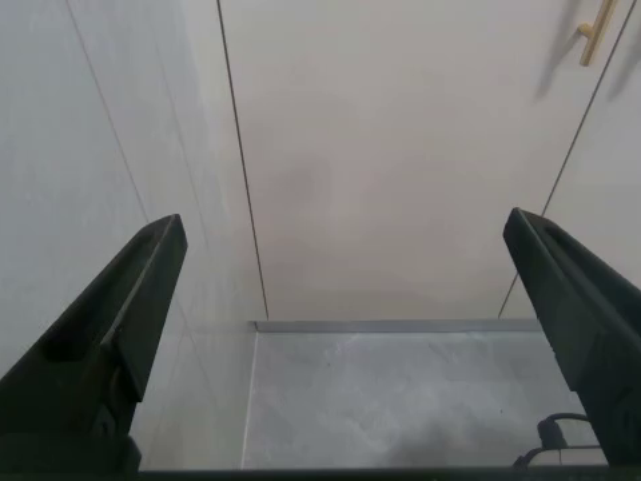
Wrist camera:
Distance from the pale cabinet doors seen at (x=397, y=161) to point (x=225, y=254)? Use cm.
roughly 24.0 centimeters

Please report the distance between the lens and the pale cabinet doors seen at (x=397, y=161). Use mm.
526 millimeters from the camera.

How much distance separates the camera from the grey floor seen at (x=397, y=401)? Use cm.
75.4 centimeters or so.

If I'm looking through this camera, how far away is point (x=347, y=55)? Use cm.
Point (x=347, y=55) sits about 42.4 centimeters away.

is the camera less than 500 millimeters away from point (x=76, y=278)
yes

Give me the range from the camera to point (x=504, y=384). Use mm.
781 millimeters or so.

